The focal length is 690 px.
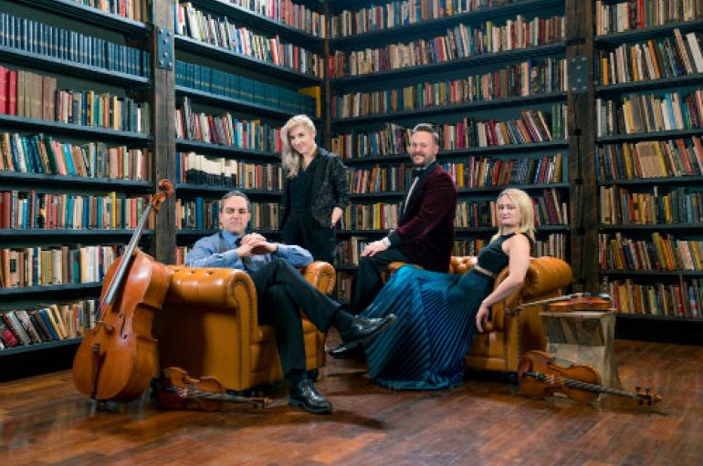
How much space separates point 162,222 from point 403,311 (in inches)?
78.4

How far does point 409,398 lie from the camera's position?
3182mm

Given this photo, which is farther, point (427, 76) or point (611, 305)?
point (427, 76)

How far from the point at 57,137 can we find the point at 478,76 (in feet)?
10.5

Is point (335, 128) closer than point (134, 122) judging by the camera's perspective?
No

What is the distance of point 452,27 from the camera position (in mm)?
5914

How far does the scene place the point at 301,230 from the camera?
4145mm

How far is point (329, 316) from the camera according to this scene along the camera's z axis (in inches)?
119

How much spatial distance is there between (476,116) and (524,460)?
4.02 meters

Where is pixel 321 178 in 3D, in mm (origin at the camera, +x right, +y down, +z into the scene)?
(-177, -326, 4090)

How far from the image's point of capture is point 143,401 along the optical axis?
3150 millimetres

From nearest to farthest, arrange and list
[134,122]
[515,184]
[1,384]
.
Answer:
[1,384], [134,122], [515,184]

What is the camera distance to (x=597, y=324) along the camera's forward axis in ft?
9.74

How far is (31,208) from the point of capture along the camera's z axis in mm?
3838

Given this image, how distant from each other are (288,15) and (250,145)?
4.12 feet

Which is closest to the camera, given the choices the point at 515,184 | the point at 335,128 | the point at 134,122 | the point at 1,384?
the point at 1,384

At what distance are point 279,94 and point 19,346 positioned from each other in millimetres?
2994

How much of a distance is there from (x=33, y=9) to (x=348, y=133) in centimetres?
299

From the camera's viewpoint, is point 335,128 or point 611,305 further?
point 335,128

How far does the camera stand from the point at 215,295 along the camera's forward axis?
116 inches

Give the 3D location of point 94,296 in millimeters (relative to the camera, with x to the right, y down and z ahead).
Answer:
(-1713, 426, 4578)

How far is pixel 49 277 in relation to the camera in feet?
12.9

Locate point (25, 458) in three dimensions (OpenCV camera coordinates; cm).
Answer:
(-111, 77, 234)
